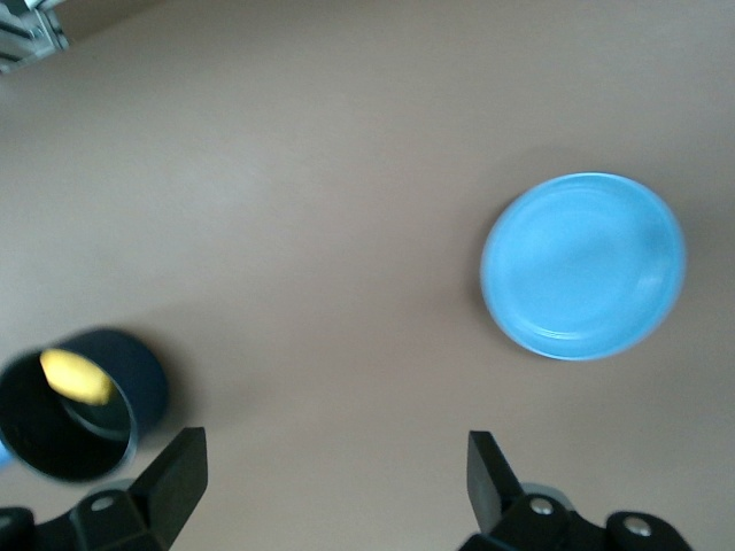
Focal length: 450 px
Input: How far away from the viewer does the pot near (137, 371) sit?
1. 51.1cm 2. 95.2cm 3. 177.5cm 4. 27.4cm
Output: 1
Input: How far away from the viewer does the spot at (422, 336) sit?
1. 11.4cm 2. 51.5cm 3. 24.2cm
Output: 2
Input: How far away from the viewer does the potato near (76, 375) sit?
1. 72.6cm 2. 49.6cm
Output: 2
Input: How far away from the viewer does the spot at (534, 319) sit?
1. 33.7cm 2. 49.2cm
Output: 2
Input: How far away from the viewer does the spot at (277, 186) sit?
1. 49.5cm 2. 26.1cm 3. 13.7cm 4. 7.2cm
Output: 1
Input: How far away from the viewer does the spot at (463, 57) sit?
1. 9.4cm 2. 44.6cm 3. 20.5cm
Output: 2
